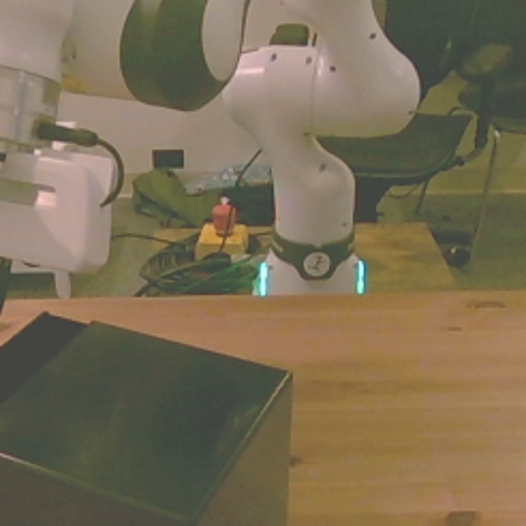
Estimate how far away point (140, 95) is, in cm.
60.9
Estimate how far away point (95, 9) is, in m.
0.589
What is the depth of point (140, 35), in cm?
57.0
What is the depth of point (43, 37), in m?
0.558
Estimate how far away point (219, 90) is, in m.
0.607
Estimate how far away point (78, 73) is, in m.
0.621
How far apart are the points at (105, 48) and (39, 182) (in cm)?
11.3
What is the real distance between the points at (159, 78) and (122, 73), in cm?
3.4
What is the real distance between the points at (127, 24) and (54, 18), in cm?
5.0
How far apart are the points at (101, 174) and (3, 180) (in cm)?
7.1
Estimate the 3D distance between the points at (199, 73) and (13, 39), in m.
0.127
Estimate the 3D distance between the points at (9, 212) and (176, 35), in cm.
16.5
